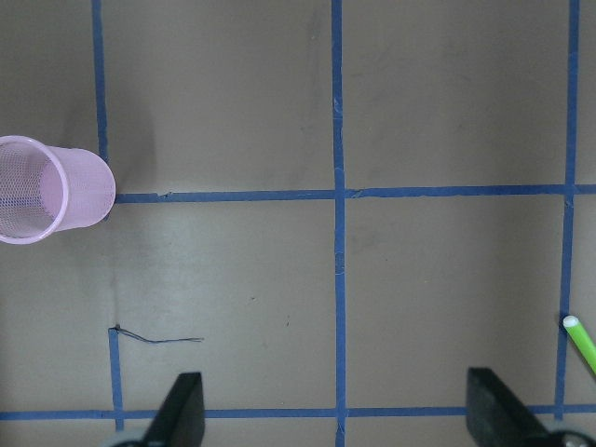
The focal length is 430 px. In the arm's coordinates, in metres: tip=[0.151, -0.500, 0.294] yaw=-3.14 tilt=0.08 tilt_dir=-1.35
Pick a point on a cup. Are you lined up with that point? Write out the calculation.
Cup: pixel (47, 188)
Spot straight below the gripper: (317, 268)
Error right in the picture ≈ -0.281 m
Error up in the picture ≈ 0.089 m
Picture right, in the arm's axes = (cos(yaw), sin(yaw)) = (cos(-3.14), sin(-3.14)) = (-1.000, -0.002)
Picture up, in the arm's axes = (-sin(yaw), cos(yaw)) = (0.002, -1.000)
Move = error right × picture right + error up × picture up = -0.281 × (-1.000, -0.002) + 0.089 × (0.002, -1.000) = (0.281, -0.088) m
Target = tip + move = (0.151, -0.500) + (0.281, -0.088) = (0.432, -0.588) m
Distance to move = √(0.281² + (-0.088)²) = 0.294 m
Lined up (within 0.02 m)? 0.294 ≥ 0.02, so no
